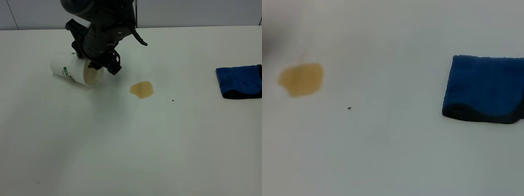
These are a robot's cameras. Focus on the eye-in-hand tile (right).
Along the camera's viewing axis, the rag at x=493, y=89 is 24 inches out.
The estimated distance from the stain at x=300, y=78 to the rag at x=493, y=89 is 10 inches.
